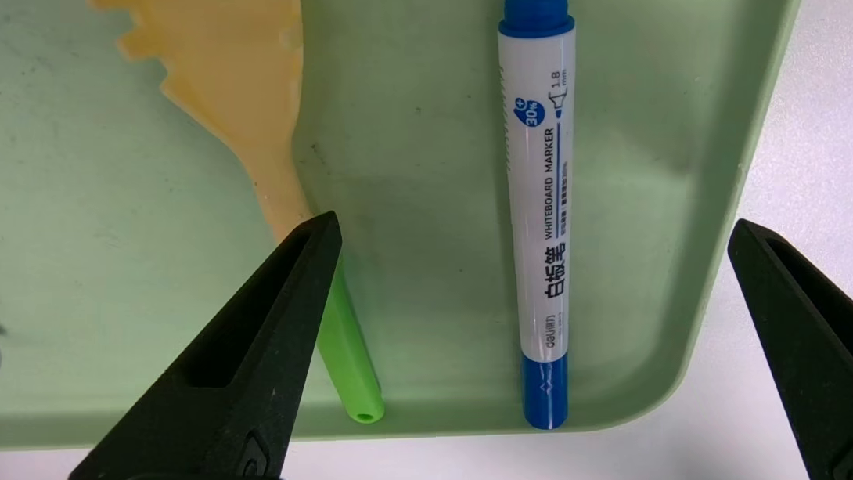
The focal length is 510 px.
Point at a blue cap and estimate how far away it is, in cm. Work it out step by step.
Position in the image: (536, 3)
Opposite edges: (504, 10), (567, 10)
Size in the image = 567 - 504 = 63 px
Real size ~ 1.3 cm
Depth = focal length * real size / size in the image = 510 * 1.3 / 63 = 10.5 cm
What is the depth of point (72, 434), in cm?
20.1
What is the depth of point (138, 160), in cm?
13.4
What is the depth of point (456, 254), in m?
0.15
